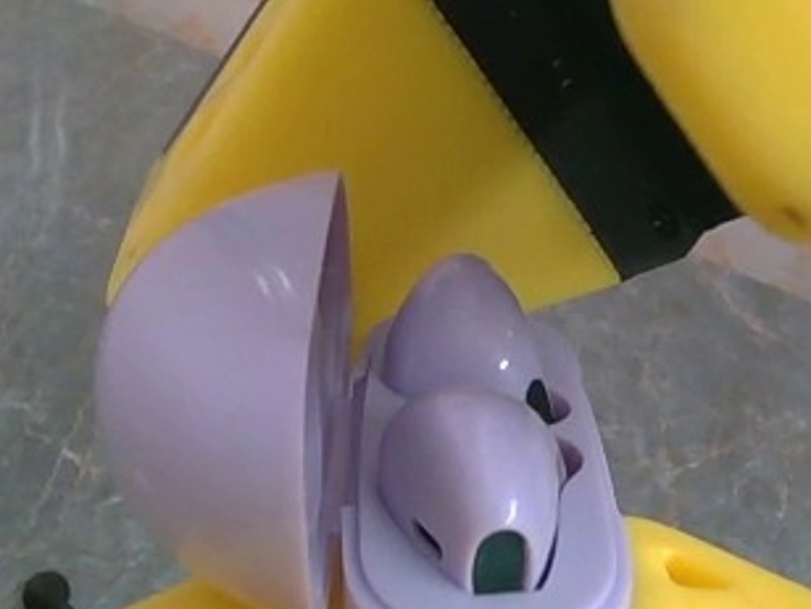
**Would a person carrying the lilac earbud at <467, 462> over to the lilac charging case at <240, 423> have to move it toward the right or the left side of the photo?**
Left.

**Does the lilac earbud at <467, 462> span less than 2.6 cm in width? Reply YES or NO.**
YES.

